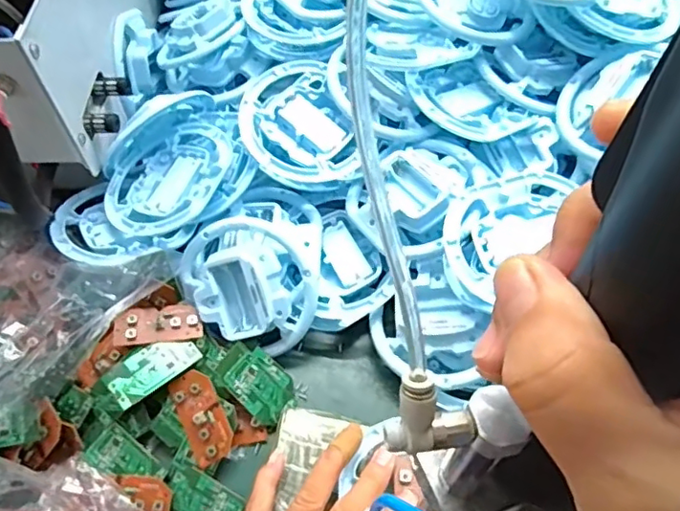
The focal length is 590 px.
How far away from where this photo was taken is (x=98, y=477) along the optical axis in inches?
15.25

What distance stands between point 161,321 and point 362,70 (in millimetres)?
241

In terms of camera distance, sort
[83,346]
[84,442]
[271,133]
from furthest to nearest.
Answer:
1. [271,133]
2. [84,442]
3. [83,346]

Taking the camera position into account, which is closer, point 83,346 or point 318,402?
point 83,346

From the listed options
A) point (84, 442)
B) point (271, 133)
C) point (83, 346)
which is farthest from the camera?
point (271, 133)

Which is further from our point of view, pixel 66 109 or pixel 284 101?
pixel 284 101

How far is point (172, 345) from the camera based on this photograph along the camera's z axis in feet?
1.356

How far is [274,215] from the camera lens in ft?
1.461

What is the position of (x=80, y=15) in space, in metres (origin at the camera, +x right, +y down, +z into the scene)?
(-0.191, -0.177, 0.425)

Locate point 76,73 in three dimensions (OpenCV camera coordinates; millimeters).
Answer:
(-189, -131, 415)

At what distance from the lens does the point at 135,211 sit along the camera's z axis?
44.6 cm

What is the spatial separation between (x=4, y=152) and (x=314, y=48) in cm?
28.0

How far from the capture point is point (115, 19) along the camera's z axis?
1.612 ft

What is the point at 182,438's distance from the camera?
0.404 meters

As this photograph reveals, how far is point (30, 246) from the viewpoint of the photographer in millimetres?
426

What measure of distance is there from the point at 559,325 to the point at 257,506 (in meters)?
0.281

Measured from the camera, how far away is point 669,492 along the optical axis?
0.111 meters

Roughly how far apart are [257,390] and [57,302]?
14.3cm

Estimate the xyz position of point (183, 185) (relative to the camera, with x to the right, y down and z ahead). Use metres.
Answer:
(-0.120, -0.054, 0.449)

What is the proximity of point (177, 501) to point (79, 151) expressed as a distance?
0.253 m

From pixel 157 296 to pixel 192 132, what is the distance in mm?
139

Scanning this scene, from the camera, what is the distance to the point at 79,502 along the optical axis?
0.378m

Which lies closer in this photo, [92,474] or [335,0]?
[92,474]
